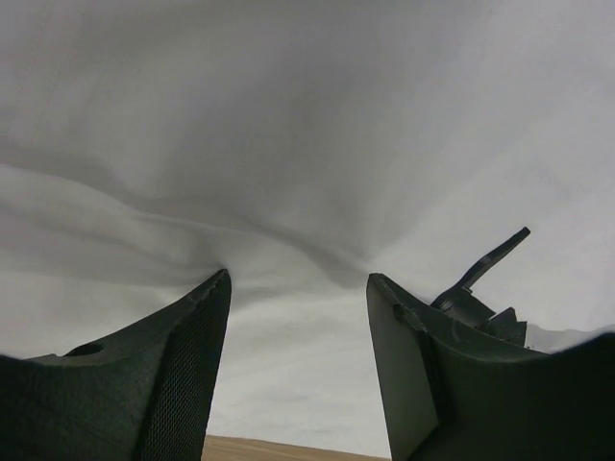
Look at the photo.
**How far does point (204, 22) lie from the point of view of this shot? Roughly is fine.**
Approximately 0.10 m.

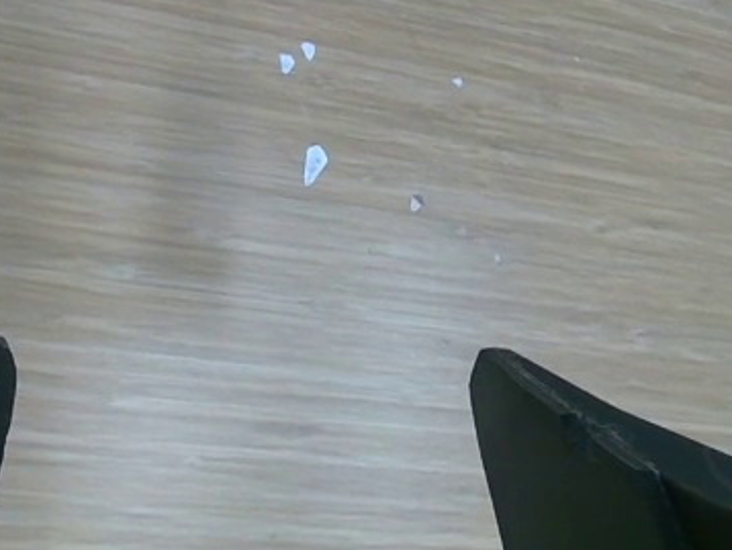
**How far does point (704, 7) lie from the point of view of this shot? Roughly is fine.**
Approximately 0.38 m.

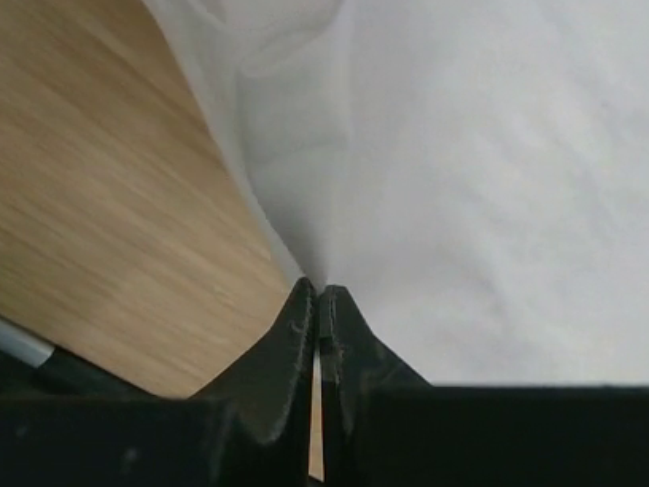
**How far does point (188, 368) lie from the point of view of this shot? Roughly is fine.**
Approximately 0.25 m.

